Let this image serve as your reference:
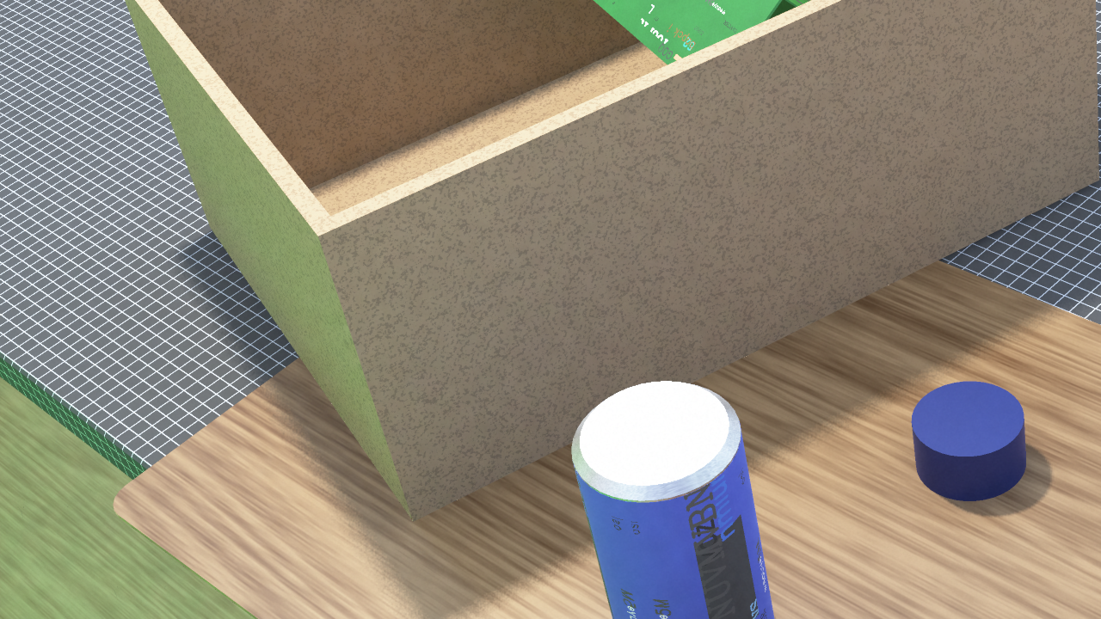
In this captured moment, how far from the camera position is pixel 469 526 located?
902 millimetres

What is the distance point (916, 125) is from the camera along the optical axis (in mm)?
932

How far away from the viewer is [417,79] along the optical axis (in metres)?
1.14

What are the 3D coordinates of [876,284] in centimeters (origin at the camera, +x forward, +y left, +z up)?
(97.4, -16.3, 1.2)

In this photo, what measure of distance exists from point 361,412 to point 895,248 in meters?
0.28

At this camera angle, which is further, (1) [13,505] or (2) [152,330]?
(1) [13,505]

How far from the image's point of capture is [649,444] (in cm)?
74.2

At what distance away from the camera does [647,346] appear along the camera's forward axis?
36.36 inches

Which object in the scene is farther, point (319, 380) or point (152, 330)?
point (152, 330)

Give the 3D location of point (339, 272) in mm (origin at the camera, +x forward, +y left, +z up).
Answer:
(821, 89, 16)

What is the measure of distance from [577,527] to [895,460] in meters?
0.15

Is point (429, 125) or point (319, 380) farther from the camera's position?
point (429, 125)

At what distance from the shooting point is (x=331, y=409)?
0.99 meters

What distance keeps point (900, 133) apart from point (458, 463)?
262 mm

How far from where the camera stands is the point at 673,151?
2.858 feet

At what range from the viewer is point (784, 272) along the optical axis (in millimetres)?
941

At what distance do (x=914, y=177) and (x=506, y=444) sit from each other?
23.9 centimetres
